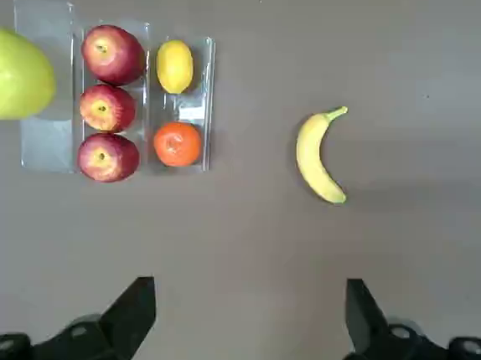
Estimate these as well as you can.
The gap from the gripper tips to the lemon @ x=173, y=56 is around 44.4 centimeters.
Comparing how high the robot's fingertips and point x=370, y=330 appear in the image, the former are higher.
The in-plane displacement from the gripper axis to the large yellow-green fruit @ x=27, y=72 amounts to 28.3 centimeters left and 14.6 centimeters up.
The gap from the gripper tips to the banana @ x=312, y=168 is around 43.8 centimeters.
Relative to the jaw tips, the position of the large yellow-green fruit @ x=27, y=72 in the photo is higher.
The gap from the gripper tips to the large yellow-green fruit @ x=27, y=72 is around 39.9 centimeters.
